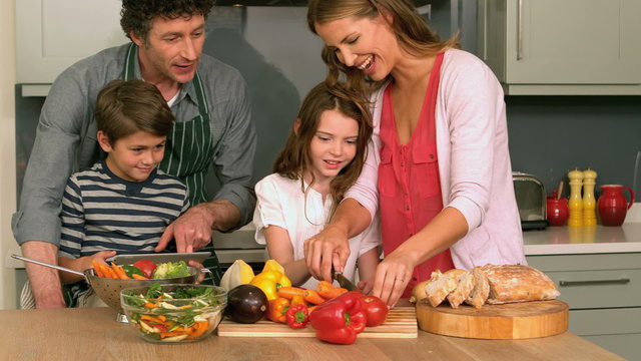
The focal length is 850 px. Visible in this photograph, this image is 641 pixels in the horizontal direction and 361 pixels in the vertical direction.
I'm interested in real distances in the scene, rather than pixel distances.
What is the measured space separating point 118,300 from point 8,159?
78.9 inches

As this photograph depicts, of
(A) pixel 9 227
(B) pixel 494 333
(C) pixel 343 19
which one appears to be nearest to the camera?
(B) pixel 494 333

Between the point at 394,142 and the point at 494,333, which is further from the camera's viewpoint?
the point at 394,142

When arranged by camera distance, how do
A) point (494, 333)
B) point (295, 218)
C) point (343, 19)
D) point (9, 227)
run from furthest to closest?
1. point (9, 227)
2. point (295, 218)
3. point (343, 19)
4. point (494, 333)

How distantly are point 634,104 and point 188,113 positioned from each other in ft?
7.44

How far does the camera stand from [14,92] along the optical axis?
3514mm

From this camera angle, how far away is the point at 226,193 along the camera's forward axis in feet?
8.73

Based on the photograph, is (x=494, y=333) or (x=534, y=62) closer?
(x=494, y=333)

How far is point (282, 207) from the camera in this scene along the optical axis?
2416mm

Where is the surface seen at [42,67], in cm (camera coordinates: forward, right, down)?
(323, -106, -43)

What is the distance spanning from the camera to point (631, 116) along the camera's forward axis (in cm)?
392

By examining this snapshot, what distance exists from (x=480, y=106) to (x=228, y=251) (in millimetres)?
1464

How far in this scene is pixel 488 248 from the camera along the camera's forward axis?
2047 mm

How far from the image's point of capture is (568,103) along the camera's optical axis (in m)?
3.87

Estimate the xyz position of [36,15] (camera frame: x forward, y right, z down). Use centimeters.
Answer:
(319, -107, -62)

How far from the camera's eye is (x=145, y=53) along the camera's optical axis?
2.55m

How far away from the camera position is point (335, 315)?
1.56m

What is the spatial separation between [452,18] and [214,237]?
147cm

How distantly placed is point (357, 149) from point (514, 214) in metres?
0.47

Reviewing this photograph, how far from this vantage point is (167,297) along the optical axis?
1.58 meters

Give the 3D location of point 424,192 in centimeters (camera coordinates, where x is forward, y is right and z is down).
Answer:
(212, 26, 3)

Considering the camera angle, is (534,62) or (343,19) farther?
(534,62)

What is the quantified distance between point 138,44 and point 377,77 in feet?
2.69
